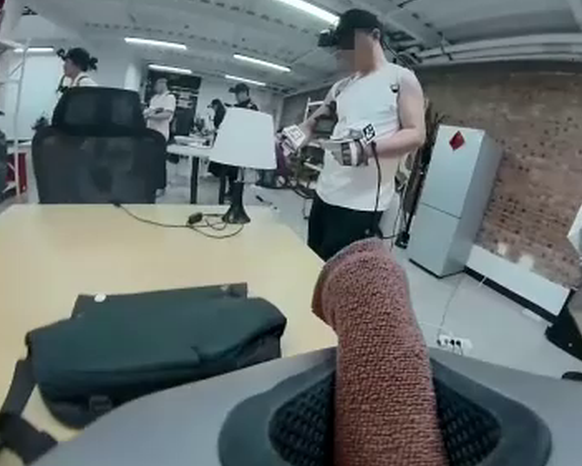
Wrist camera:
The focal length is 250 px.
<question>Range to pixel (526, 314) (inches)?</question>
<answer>Approximately 61.9 in.</answer>
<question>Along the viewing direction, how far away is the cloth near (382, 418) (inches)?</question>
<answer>I'd estimate 2.4 in.</answer>
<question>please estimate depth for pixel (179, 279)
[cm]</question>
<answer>The camera is 54.0 cm from pixel (179, 279).</answer>
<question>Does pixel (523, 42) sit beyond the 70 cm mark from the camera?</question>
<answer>Yes</answer>
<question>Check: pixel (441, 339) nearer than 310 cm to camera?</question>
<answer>Yes</answer>
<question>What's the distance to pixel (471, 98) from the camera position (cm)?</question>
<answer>It's roughly 220.5 cm from the lens.</answer>
